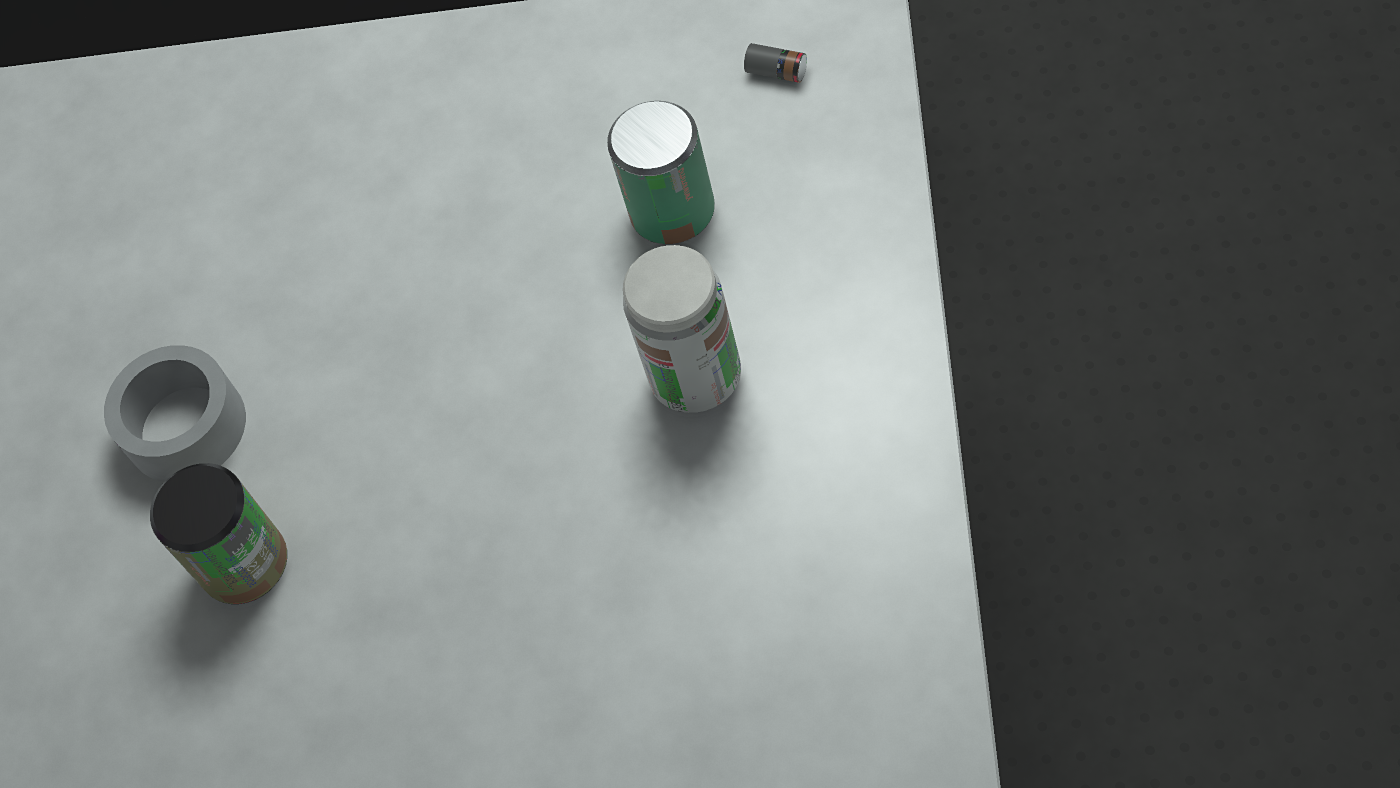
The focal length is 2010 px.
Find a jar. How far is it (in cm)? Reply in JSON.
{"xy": [681, 328], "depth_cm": 150.1}
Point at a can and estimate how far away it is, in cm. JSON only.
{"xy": [661, 172], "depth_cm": 160.2}
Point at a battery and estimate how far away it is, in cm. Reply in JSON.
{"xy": [775, 62], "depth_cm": 174.3}
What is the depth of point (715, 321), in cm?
151.8
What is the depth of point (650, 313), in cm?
149.9
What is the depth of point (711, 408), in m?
1.608
